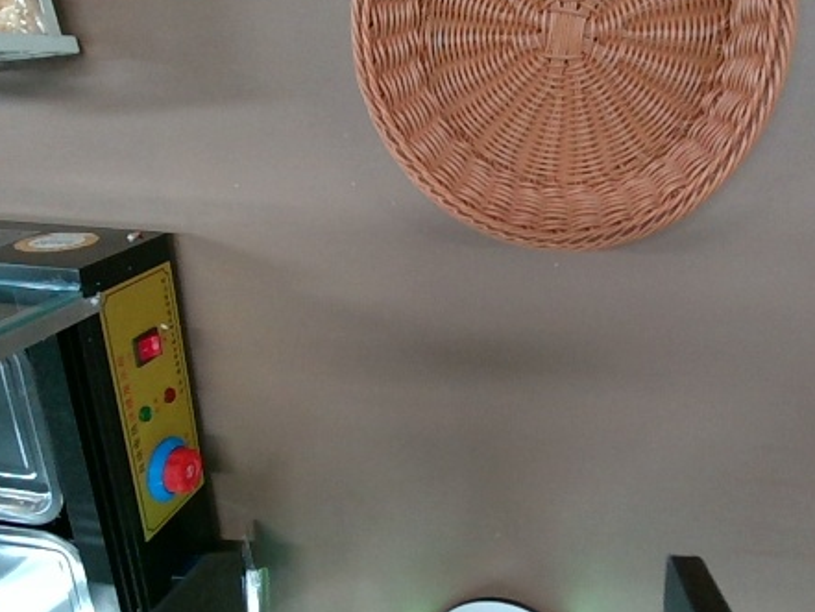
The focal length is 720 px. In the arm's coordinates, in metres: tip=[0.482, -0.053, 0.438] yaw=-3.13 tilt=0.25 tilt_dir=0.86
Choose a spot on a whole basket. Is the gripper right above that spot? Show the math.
Whole basket: pixel (571, 58)
Going straight down, the gripper lands at: (582, 226)
Error right in the picture ≈ -0.013 m
Error up in the picture ≈ 0.115 m
Picture right, in the arm's axes = (cos(yaw), sin(yaw)) = (cos(-3.13), sin(-3.13)) = (-1.000, -0.012)
Picture up, in the arm's axes = (-sin(yaw), cos(yaw)) = (0.012, -1.000)
Move = error right · picture right + error up · picture up = -0.013 · (-1.000, -0.012) + 0.115 · (0.012, -1.000) = (0.014, -0.115) m
Target = tip + move = (0.482, -0.053) + (0.014, -0.115) = (0.496, -0.168) m
Distance to move = √(0.014² + (-0.115)²) = 0.116 m
Lined up (within 0.02 m)? 0.116 ≥ 0.02, so no
